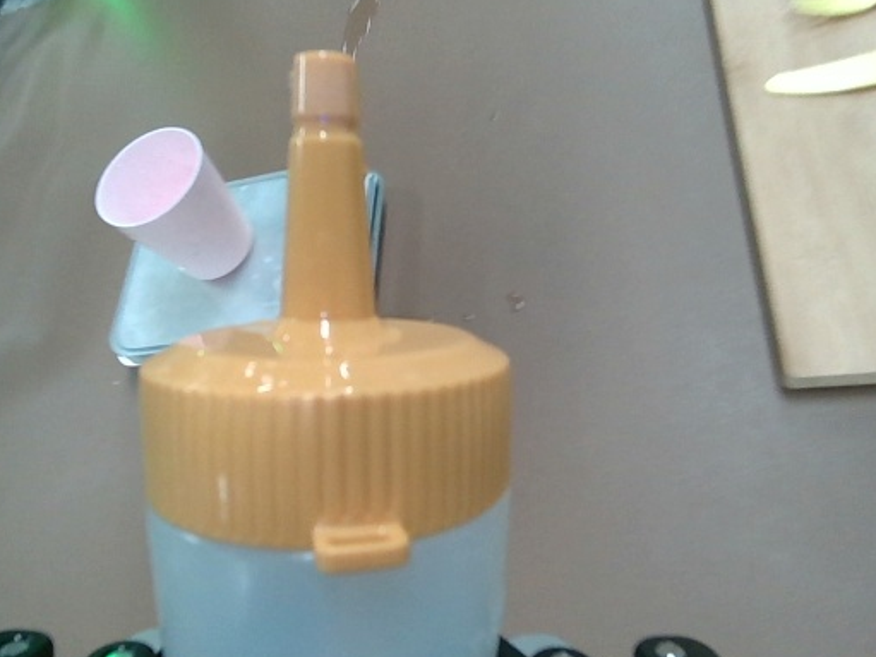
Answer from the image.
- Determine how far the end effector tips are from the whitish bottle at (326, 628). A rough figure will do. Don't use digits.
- Nine centimetres
